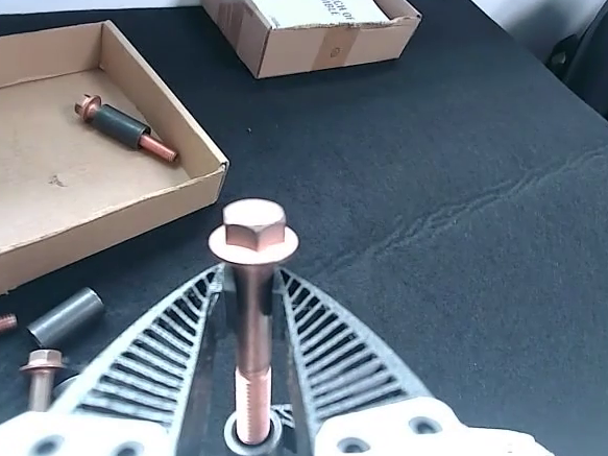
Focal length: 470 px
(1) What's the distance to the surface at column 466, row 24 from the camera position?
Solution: about 0.668 m
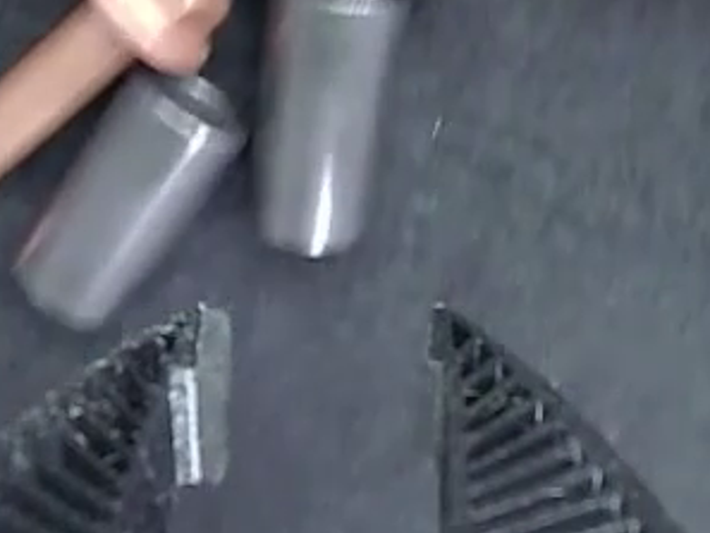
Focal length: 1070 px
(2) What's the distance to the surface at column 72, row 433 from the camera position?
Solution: about 0.109 m
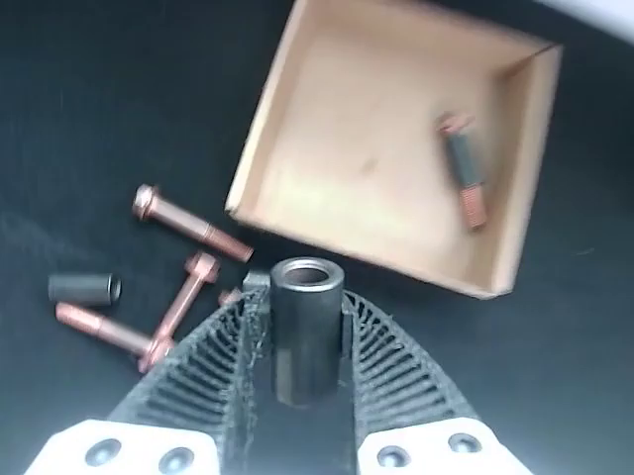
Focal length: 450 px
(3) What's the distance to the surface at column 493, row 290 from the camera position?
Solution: about 0.244 m
